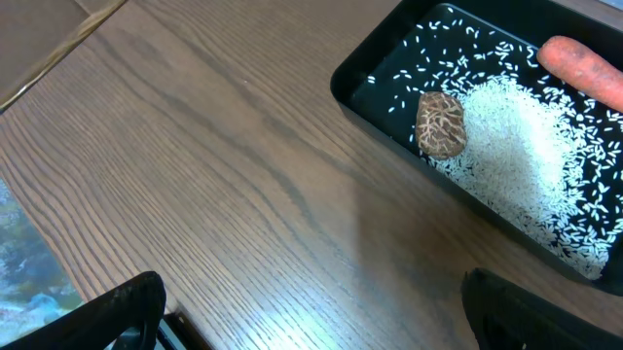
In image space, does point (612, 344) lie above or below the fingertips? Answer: below
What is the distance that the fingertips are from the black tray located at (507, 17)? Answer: 329mm
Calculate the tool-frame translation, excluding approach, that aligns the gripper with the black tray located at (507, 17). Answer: 184mm to the right, 76mm up
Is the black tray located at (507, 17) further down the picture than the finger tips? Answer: no
